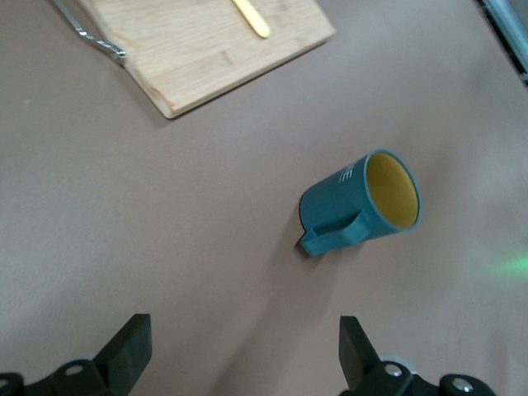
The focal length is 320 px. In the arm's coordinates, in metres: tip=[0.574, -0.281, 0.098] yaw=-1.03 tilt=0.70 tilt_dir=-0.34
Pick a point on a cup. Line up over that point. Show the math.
Cup: pixel (363, 203)
Where the gripper would land: (180, 319)
Gap right in the image: about 0.123 m
Gap up in the image: about 0.091 m
Image right, in the arm's axes = (cos(yaw), sin(yaw)) = (cos(-1.03), sin(-1.03)) = (0.515, -0.857)
Image up, in the arm's axes = (-sin(yaw), cos(yaw)) = (0.857, 0.515)
Move = gap right * image right + gap up * image up = 0.123 * (0.515, -0.857) + 0.091 * (0.857, 0.515) = (0.141, -0.059) m
Goal = tip + move = (0.574, -0.281) + (0.141, -0.059) = (0.715, -0.340) m
Length of the move = sqrt(0.141^2 + (-0.059)^2) = 0.153 m
Already lined up (within 0.02 m)? 0.153 >= 0.02, so no
